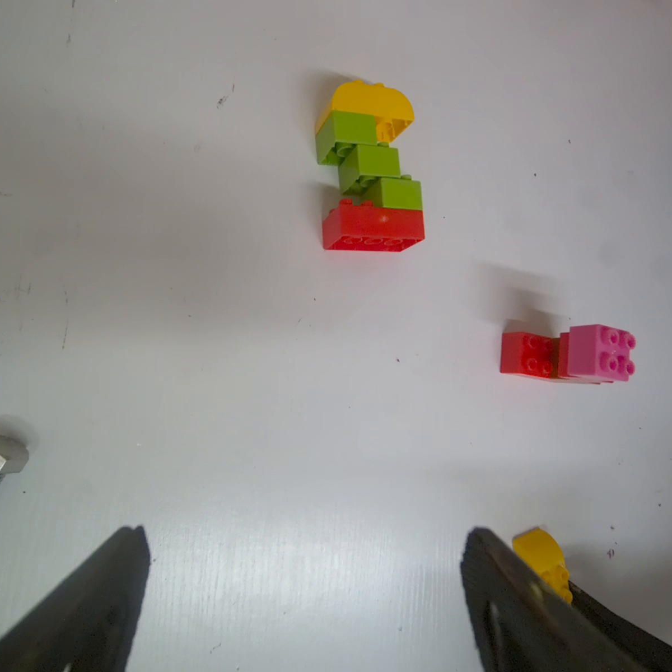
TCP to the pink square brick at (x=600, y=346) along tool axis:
6.9 inches
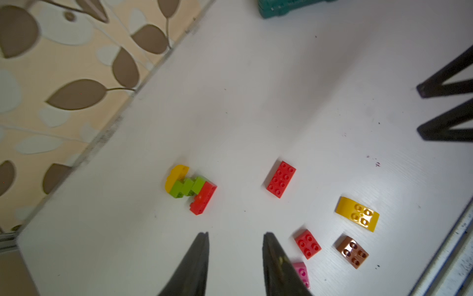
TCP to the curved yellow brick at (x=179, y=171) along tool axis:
9.4 inches
